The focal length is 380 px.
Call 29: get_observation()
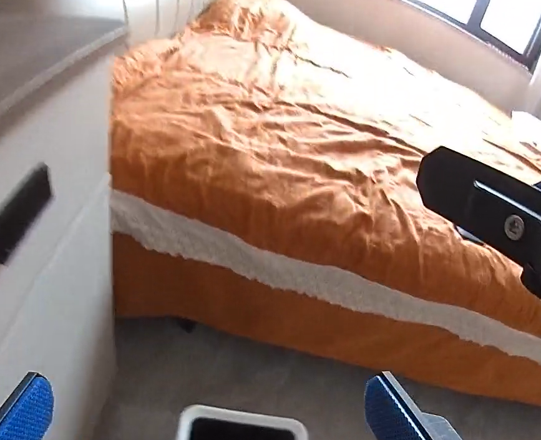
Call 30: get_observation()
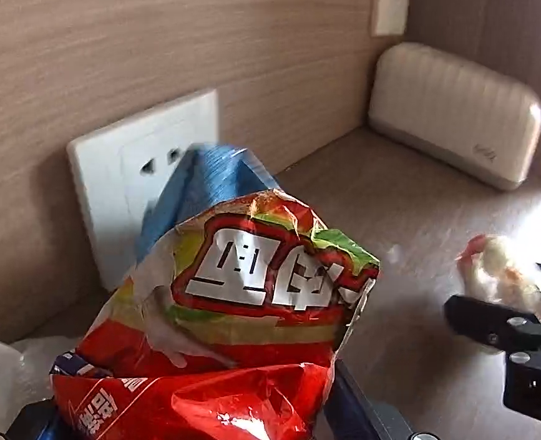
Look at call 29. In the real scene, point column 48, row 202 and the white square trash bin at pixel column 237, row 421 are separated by 454 millimeters, point to point.
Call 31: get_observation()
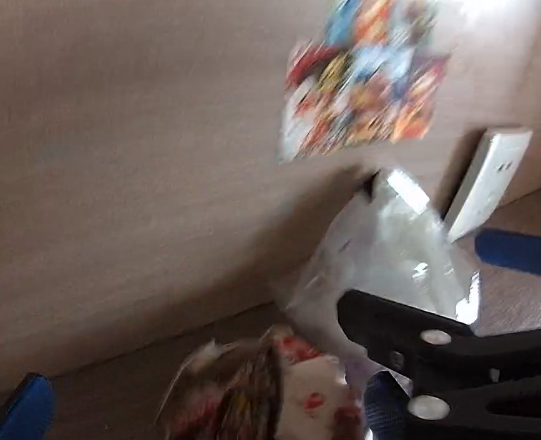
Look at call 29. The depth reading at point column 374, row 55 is 1690 millimeters.
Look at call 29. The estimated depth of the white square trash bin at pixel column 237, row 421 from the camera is 541 millimeters.
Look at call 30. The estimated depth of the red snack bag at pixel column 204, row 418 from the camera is 75 millimeters.
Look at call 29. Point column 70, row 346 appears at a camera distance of 385 millimeters.
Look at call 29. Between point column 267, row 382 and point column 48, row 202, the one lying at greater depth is point column 267, row 382.
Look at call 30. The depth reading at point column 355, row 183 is 296 millimeters.
